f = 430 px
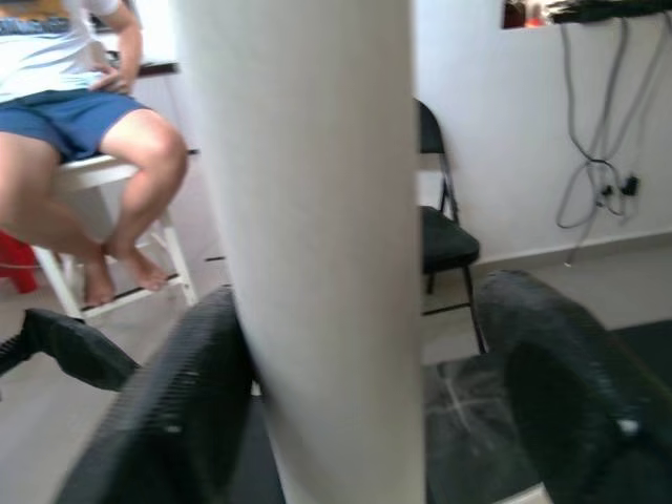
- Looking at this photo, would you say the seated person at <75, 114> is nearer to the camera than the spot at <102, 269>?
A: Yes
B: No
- A: Yes
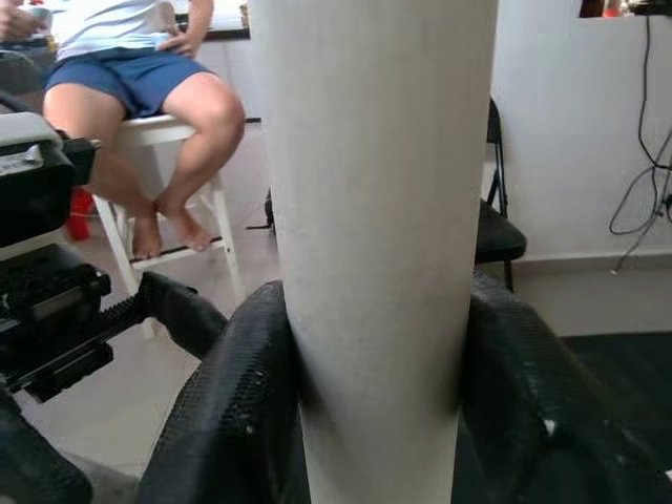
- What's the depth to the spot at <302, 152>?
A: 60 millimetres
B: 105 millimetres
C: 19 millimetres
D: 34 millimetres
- A: 60 millimetres
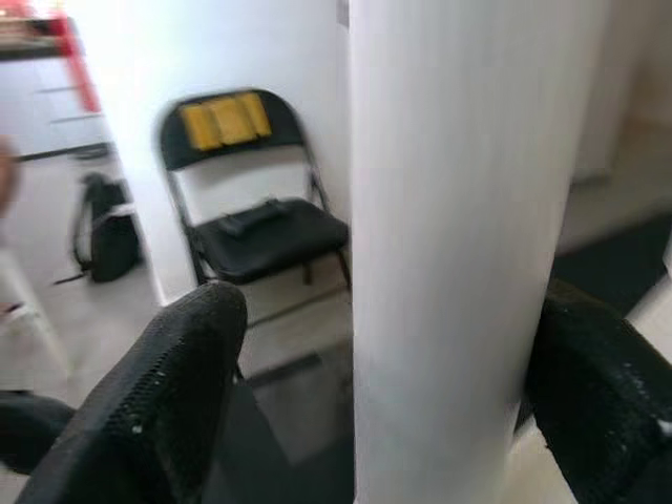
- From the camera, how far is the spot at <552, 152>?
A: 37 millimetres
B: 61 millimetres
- B: 61 millimetres
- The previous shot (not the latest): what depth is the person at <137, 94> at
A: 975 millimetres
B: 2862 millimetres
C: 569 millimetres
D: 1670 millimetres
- A: 975 millimetres
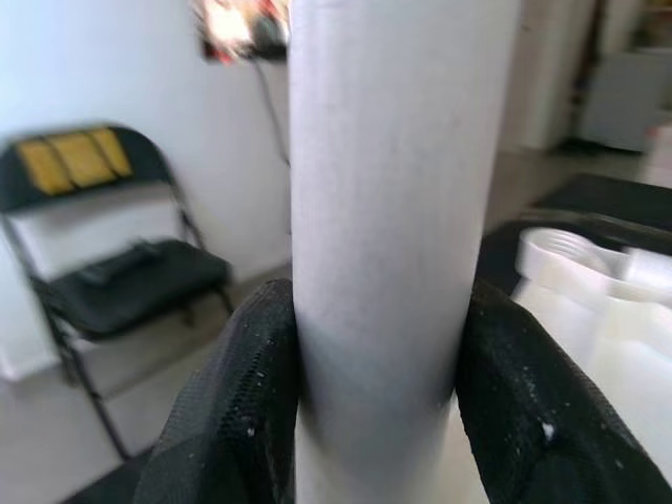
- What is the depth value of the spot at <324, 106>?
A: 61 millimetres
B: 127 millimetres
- A: 61 millimetres
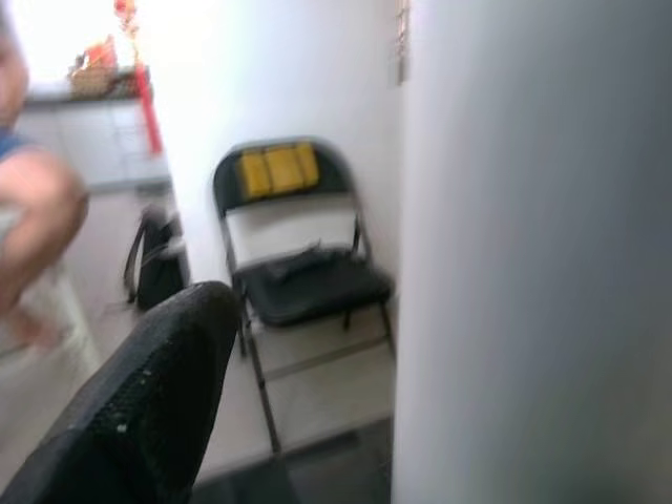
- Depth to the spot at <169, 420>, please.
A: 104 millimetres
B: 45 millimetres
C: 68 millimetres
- C: 68 millimetres
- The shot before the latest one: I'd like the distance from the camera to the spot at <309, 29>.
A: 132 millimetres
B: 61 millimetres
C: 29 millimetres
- B: 61 millimetres
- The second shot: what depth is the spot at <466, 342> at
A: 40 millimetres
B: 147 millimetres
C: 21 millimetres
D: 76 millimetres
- D: 76 millimetres
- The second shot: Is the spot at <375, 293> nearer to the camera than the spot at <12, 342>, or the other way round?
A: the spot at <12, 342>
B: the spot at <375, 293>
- B: the spot at <375, 293>
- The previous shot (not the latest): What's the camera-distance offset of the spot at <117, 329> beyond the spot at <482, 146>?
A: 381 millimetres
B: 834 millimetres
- B: 834 millimetres
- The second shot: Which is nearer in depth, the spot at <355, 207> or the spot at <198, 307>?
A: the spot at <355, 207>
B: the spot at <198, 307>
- A: the spot at <355, 207>
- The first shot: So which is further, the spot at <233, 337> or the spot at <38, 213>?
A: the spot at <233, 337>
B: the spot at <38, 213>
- B: the spot at <38, 213>
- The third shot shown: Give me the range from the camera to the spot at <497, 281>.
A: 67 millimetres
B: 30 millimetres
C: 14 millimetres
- A: 67 millimetres
